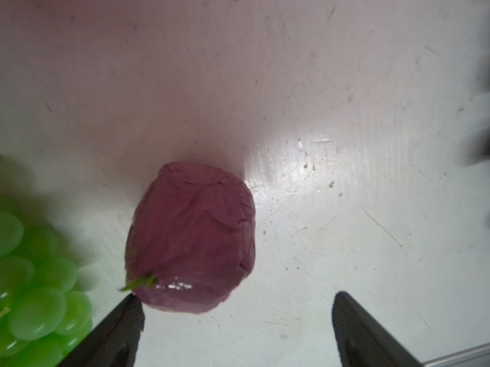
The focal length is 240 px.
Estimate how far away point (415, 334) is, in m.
0.208
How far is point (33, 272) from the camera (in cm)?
10.4
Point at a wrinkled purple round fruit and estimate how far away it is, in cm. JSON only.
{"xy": [189, 256], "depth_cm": 8.6}
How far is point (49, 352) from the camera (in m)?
0.109
